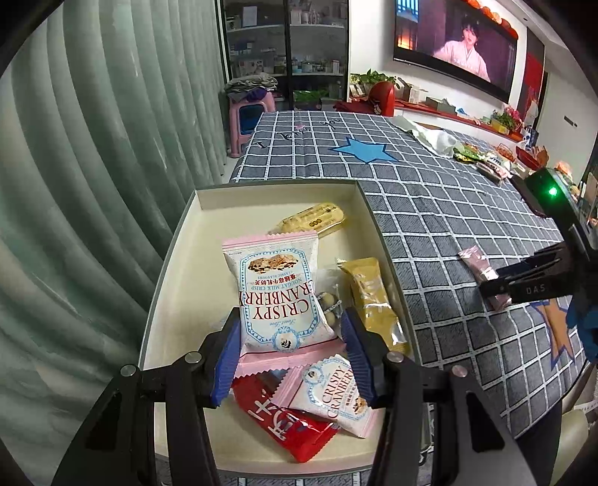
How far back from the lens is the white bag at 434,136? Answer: Estimated at 0.427 m.
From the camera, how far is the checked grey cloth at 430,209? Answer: 0.281 m.
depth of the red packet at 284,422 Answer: Close to 0.120 m.
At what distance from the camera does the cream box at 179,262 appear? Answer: Around 0.212 m.
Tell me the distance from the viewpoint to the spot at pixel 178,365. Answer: 0.067 m.
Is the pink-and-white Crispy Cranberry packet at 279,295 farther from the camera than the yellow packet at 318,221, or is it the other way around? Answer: The yellow packet sits farther back.
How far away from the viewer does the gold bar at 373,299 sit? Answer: The depth is 0.166 m.
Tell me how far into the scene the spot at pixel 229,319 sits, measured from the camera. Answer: Around 0.099 m.
